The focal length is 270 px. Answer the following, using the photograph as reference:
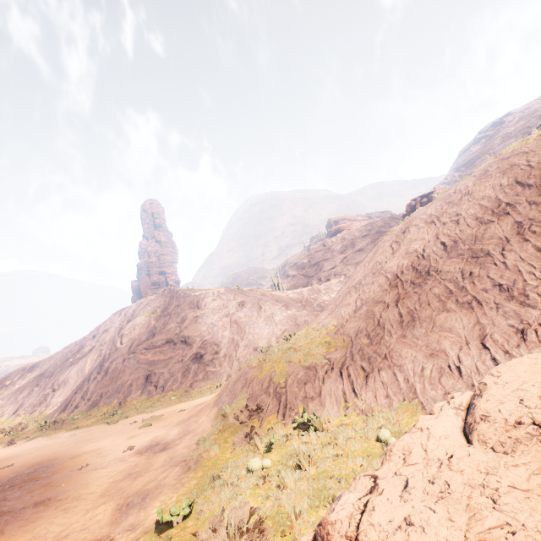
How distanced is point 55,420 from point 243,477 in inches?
992

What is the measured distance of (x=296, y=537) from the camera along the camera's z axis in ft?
13.6

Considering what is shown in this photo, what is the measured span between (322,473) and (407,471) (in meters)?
4.20

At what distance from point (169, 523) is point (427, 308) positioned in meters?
9.27

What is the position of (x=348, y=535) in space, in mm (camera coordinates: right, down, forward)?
(595, 2017, 2059)

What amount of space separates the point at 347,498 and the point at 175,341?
2698cm

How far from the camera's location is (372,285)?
13.3 metres

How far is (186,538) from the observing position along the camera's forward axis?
479cm

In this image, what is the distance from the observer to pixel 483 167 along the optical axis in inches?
489

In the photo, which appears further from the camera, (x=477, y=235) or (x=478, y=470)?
(x=477, y=235)

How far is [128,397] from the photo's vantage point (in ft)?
77.0

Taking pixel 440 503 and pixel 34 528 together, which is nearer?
pixel 440 503

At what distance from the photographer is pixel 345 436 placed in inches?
277

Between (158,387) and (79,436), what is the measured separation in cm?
761

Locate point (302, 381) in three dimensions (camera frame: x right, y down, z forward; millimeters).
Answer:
(1154, 4045, 9844)

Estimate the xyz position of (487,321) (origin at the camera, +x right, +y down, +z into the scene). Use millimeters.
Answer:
(6196, 1462, 7730)

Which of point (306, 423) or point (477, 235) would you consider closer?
point (306, 423)

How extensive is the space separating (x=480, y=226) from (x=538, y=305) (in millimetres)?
4148

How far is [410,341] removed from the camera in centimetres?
890

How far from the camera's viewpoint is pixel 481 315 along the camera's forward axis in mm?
7969

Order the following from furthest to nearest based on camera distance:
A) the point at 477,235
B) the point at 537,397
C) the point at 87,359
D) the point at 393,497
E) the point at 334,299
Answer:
the point at 87,359
the point at 334,299
the point at 477,235
the point at 537,397
the point at 393,497

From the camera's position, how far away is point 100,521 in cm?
606

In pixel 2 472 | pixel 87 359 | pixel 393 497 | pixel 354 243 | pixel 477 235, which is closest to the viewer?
pixel 393 497
